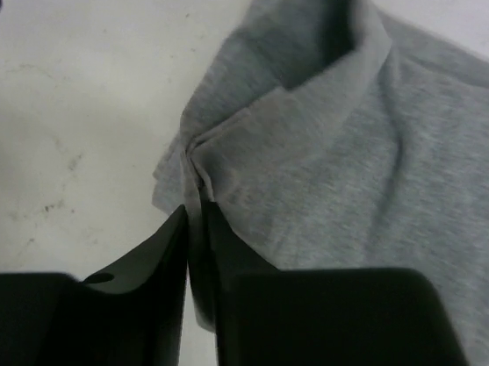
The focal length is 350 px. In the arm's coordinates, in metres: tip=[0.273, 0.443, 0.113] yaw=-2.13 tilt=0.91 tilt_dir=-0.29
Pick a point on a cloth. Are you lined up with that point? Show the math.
Cloth: at (334, 131)
Going straight down, the gripper lands at: (235, 197)
Offset right in the image ≈ 0.057 m
Offset up in the image ≈ 0.038 m
Image right, in the arm's axes = (cos(yaw), sin(yaw)) = (cos(-2.13), sin(-2.13)) = (-0.531, -0.848)
Image up, in the arm's axes = (-sin(yaw), cos(yaw)) = (0.848, -0.531)
Move = offset right * image right + offset up * image up = 0.057 * (-0.531, -0.848) + 0.038 * (0.848, -0.531) = (0.002, -0.069) m
Goal = tip + move = (0.273, 0.443) + (0.002, -0.069) = (0.275, 0.374) m
Distance to move = sqrt(0.002^2 + (-0.069)^2) = 0.069 m
Lined up (within 0.02 m)? 0.069 >= 0.02, so no
